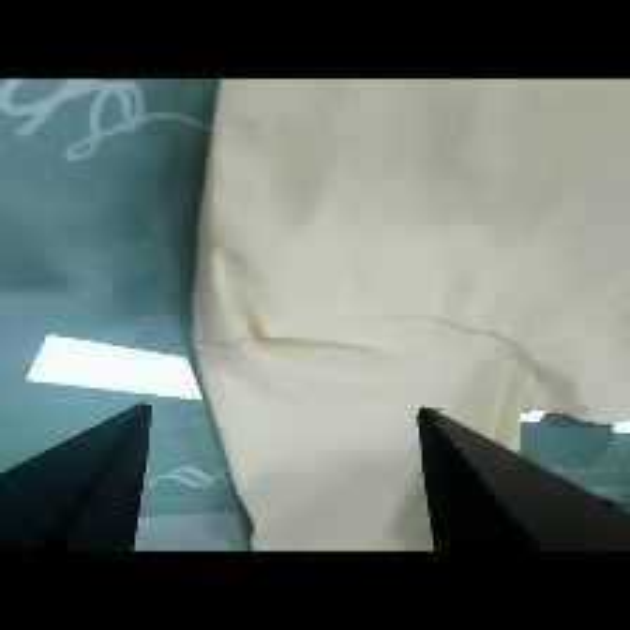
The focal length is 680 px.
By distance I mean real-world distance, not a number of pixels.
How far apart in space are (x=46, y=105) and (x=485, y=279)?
0.193m

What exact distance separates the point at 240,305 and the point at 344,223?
0.044 meters

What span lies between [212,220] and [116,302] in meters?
0.036

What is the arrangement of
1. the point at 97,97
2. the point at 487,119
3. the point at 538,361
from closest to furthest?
the point at 97,97, the point at 487,119, the point at 538,361

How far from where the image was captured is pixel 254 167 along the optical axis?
0.631 ft

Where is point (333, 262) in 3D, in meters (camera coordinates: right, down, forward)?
(0.013, -0.022, 0.230)

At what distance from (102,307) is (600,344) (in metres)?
0.261

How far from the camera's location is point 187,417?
234mm

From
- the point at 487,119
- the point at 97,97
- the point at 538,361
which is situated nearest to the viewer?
the point at 97,97

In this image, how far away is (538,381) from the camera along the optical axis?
12.96 inches

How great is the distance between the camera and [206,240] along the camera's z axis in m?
0.197

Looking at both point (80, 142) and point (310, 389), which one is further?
point (310, 389)

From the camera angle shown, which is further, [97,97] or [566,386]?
[566,386]

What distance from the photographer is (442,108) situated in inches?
8.66

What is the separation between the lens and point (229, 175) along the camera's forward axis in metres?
0.189

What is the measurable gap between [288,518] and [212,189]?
17.3cm

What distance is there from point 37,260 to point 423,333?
164 mm

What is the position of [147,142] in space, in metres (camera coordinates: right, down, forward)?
(-0.037, -0.047, 0.171)

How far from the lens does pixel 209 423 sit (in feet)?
0.798

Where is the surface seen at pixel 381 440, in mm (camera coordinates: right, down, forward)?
(40, 53, 312)

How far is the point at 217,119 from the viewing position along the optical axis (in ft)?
0.582

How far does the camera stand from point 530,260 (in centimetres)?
29.7
